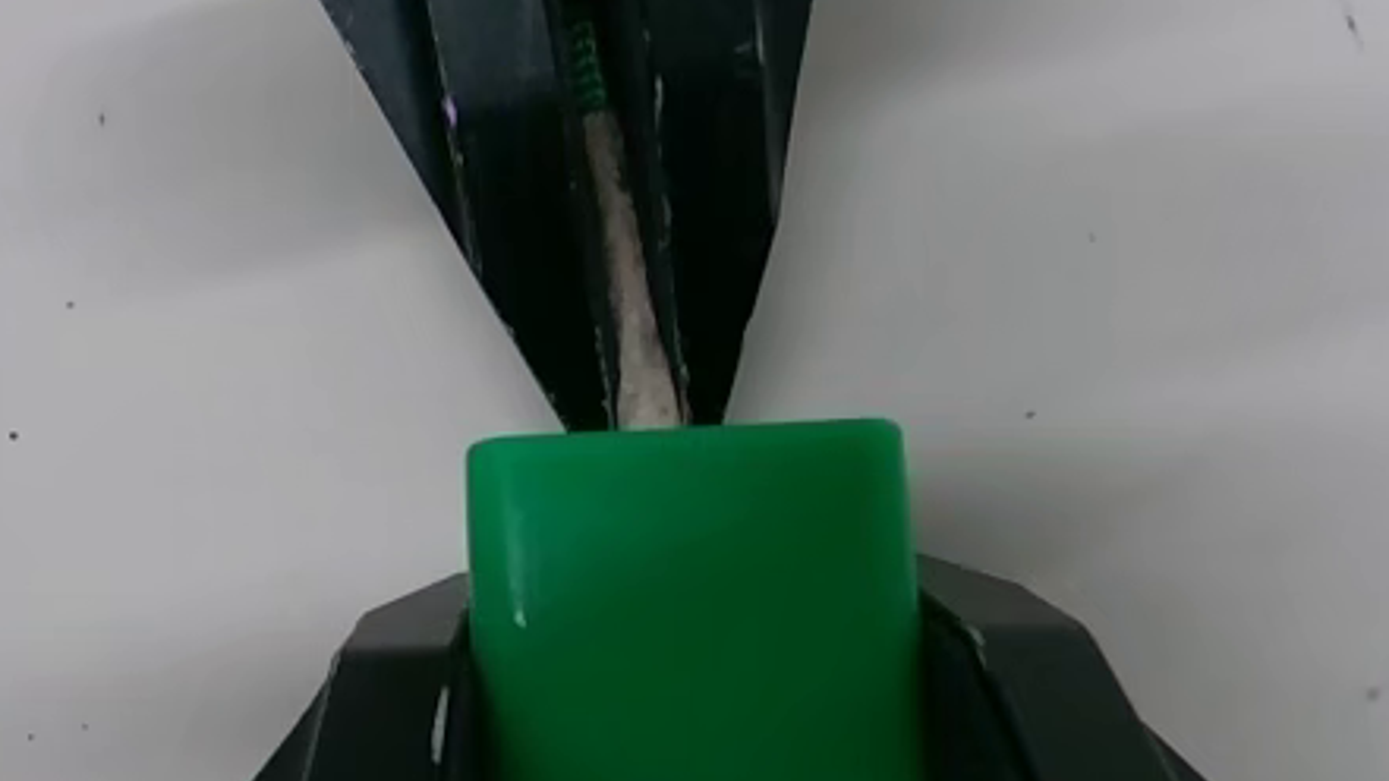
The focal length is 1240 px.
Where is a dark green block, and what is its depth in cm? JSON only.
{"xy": [700, 656], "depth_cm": 7.7}
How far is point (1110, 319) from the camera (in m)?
0.11
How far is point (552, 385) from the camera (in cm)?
9.2
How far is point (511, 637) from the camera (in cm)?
7.9
